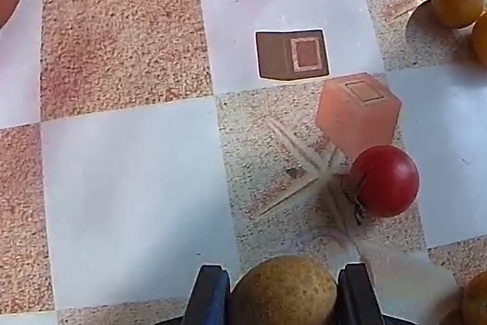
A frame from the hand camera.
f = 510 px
At a constant speed, which of the red tomato near (382, 178) or the brown round fruit near (281, 305) would the camera reach later if heading straight for it?
the red tomato

After rotating this photo by 360 degrees, is the red tomato near (382, 178) to the left or right of the brown round fruit near (281, 305)?
right

Is less or more of the red tomato near (382, 178) found on the photo's left half than on its right half?
less

